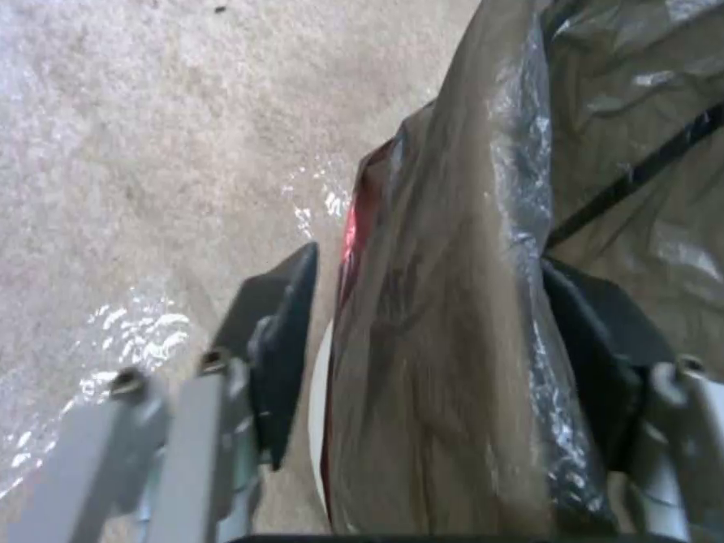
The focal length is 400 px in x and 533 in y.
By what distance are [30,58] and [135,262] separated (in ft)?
0.39

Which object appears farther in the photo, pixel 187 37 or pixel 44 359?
pixel 187 37

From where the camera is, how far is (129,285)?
0.25m

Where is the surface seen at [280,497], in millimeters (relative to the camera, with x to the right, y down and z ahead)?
(-53, 111, 261)

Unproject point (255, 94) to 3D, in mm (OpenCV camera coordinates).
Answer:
(-83, -103, 310)

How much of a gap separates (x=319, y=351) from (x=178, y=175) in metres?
0.13

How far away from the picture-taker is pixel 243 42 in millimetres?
317

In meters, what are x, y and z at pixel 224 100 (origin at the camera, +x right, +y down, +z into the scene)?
(-0.103, -0.096, 0.299)

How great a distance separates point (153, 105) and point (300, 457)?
0.683 feet

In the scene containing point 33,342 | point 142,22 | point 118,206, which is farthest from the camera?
point 142,22

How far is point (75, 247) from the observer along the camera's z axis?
239 mm

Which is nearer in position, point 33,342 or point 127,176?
point 33,342

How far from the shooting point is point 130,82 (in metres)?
0.27

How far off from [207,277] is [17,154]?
11.9cm

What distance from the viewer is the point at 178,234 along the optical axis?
263 mm

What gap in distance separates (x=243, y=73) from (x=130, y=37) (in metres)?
0.08

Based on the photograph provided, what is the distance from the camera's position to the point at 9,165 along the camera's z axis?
0.24 metres

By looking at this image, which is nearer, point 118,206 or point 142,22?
point 118,206

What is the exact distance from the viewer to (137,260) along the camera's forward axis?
25.0 centimetres

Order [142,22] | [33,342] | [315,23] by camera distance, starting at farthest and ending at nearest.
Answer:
[315,23], [142,22], [33,342]

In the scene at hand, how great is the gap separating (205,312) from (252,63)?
0.15 meters

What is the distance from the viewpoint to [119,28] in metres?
0.28

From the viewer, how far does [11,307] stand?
0.22 metres
